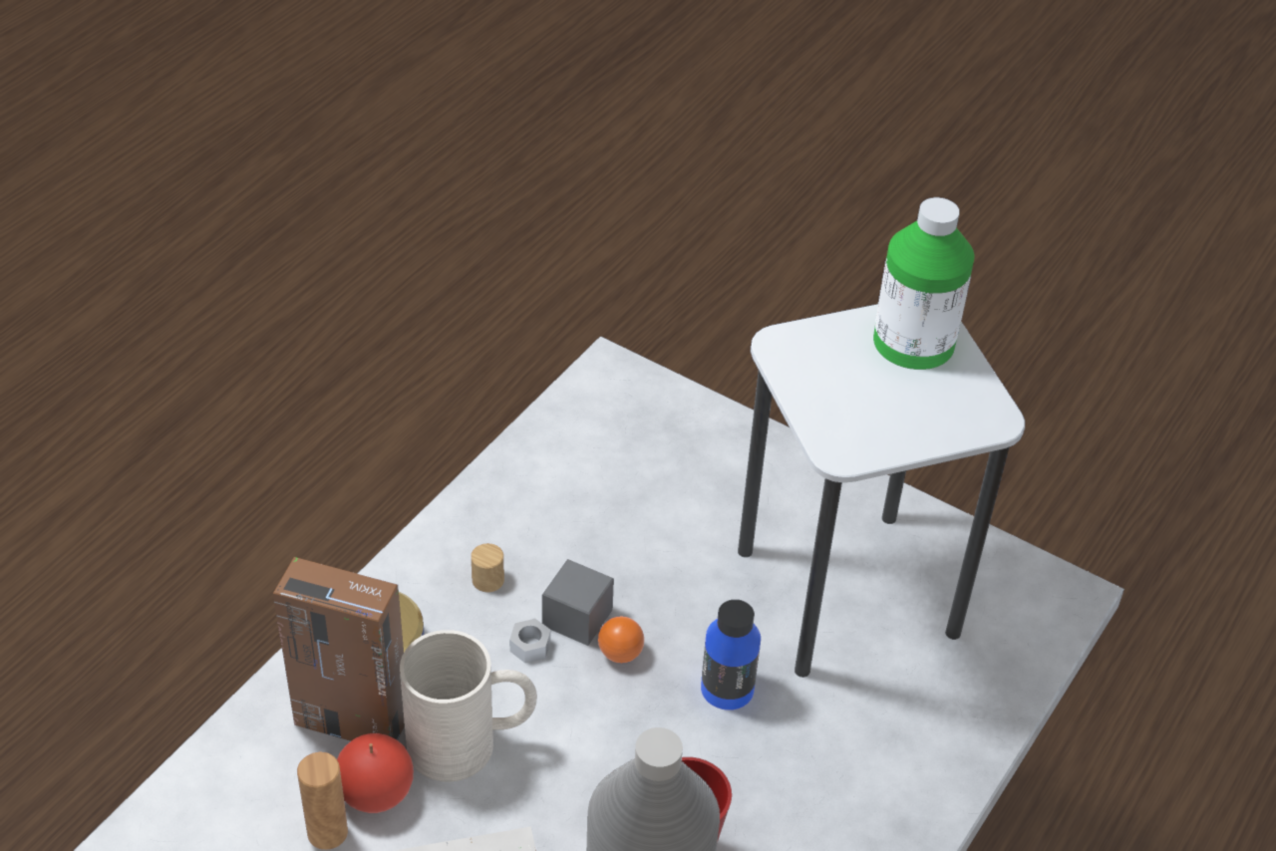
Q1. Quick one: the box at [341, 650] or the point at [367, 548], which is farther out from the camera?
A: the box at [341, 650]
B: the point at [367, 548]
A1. B: the point at [367, 548]

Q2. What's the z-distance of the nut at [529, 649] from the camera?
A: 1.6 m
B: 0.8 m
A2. A: 1.6 m

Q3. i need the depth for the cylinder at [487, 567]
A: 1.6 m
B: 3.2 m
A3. A: 1.6 m

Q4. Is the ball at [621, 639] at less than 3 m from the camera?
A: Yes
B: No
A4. A: Yes

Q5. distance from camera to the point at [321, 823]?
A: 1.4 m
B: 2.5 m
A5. A: 1.4 m

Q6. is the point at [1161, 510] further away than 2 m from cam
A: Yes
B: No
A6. A: Yes

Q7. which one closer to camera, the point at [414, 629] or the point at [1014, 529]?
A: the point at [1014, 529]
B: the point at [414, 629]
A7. B: the point at [414, 629]

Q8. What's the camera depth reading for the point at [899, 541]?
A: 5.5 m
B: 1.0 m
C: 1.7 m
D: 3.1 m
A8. C: 1.7 m

